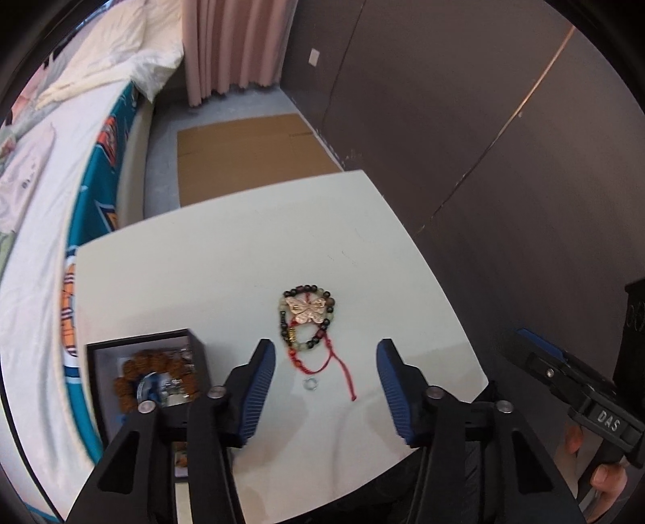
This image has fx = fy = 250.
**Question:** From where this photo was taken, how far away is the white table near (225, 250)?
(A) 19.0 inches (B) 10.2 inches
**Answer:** B

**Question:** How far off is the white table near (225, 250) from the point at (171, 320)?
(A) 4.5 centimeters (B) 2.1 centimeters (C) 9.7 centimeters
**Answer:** C

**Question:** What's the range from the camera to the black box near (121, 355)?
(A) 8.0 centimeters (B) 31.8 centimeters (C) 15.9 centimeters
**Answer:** C

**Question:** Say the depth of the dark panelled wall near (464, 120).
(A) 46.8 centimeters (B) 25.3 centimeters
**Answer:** A

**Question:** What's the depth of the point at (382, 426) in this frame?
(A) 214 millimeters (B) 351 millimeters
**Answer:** A

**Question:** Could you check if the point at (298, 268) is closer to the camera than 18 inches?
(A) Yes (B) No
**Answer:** A

